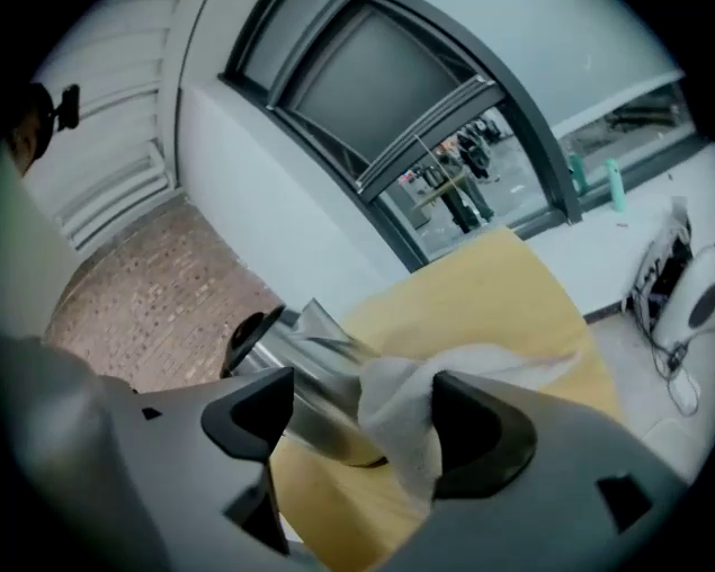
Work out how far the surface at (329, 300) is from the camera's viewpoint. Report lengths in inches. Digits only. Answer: 45.6
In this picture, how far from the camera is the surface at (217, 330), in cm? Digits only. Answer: 113.2
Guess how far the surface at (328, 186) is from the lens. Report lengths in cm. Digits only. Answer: 79.6
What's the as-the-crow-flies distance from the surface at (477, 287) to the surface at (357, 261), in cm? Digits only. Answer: 61.3
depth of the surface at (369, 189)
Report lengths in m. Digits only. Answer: 0.827
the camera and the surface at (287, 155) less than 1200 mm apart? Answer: Yes.
